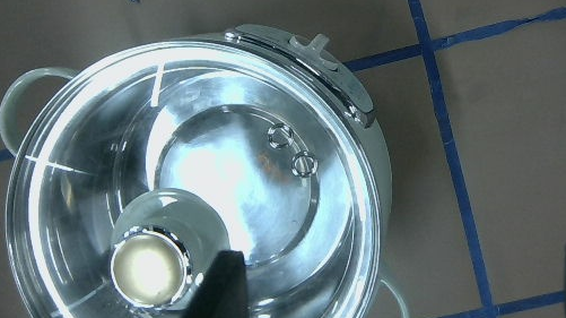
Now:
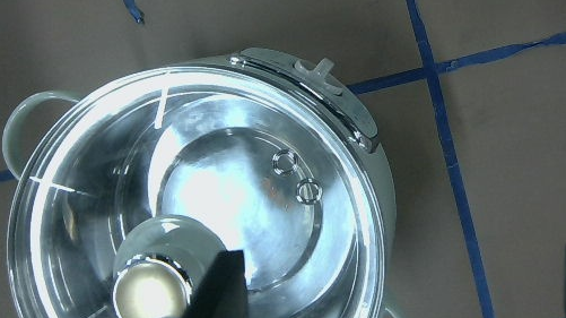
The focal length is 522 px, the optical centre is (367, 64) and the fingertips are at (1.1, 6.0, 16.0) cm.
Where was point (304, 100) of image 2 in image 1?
[300, 75]
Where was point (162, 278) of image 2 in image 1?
[159, 250]
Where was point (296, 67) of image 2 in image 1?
[291, 43]
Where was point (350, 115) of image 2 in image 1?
[346, 91]
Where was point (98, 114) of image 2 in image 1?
[94, 91]
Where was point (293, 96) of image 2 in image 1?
[288, 71]
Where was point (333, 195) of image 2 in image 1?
[329, 169]
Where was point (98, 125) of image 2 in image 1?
[94, 101]
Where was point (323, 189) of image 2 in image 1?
[319, 163]
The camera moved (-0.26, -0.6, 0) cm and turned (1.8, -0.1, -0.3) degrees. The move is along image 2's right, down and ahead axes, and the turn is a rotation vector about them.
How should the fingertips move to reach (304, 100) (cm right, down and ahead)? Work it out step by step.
In image 1: (300, 75)
Lens distortion: small
Corrected for the turn = (300, 75) rotated by (-1.8, 0.1, 0.3) degrees = (301, 91)
Shift in y = 91 - 100 = -9 px, too small to triangulate
Depth ~ 34.0 cm
Right of the camera = (x - centre x) * depth / focal length = (304 - 367) * 34.0 / 522 = -4.1 cm
Down from the camera = (y - centre y) * depth / focal length = (100 - 64) * 34.0 / 522 = 2.3 cm
From the fingertips = (right, down, depth) - fingertips = (-4.1, 2.3, 34.0) - (1.1, 6.0, 16.0) = (-5.2, -3.7, 18.0) cm
Between the fingers? no
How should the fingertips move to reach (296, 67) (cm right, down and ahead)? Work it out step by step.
In image 1: (291, 43)
Lens distortion: small
Corrected for the turn = (291, 43) rotated by (-1.8, 0.1, 0.3) degrees = (292, 59)
Shift in y = 59 - 67 = -8 px, too small to triangulate
Depth ~ 37.4 cm
Right of the camera = (x - centre x) * depth / focal length = (296 - 367) * 37.4 / 522 = -5.1 cm
Down from the camera = (y - centre y) * depth / focal length = (67 - 64) * 37.4 / 522 = 0.2 cm
From the fingertips = (right, down, depth) - fingertips = (-5.1, 0.2, 37.4) - (1.1, 6.0, 16.0) = (-6.2, -5.8, 21.4) cm
Between the fingers? no
